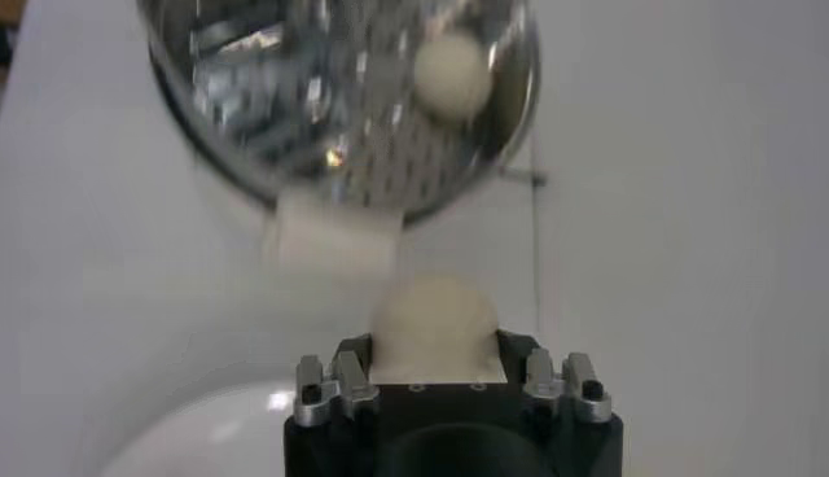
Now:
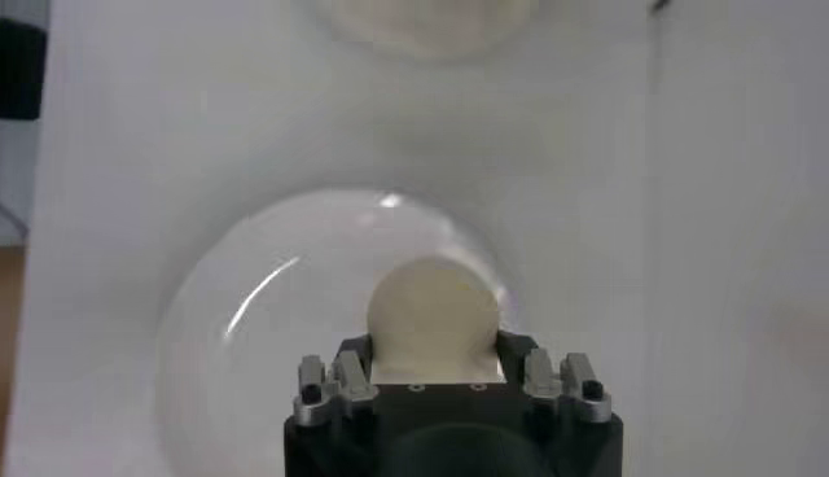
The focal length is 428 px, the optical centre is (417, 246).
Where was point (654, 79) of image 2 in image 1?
[536, 245]
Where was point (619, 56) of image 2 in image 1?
[505, 228]
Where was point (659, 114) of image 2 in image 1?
[542, 276]
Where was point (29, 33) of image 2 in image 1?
out of view
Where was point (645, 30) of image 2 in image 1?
[527, 203]
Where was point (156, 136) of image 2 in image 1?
[70, 343]
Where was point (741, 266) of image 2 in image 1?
hidden
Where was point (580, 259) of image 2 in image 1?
hidden
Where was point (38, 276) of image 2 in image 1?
out of view
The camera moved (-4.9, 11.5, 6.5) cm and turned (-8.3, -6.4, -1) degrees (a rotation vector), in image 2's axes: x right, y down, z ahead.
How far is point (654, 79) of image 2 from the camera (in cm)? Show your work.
In image 1: (536, 245)
Lens distortion: small
Without the rotation = (536, 245) rotated by (8.3, 6.4, 1) degrees = (592, 184)
Disparity in y = 184 - 79 = 105 px
Pixels from centre = 184 - 246 = -62 px
Depth = (focal length × move down - pixels from centre × move ahead) / disparity = (428 × 11.5 - (-62) × 6.5) / 105 = (4922 - (-403)) / 105 = 5325 / 105 = 50.7 cm
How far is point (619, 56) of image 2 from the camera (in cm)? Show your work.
In image 1: (505, 228)
Lens distortion: small
Without the rotation = (505, 228) rotated by (8.3, 6.4, 1) degrees = (559, 166)
Disparity in y = 166 - 56 = 110 px
Pixels from centre = 166 - 246 = -80 px
Depth = (focal length × move down - pixels from centre × move ahead) / disparity = (428 × 11.5 - (-80) × 6.5) / 110 = (4922 - (-520)) / 110 = 5442 / 110 = 49.5 cm
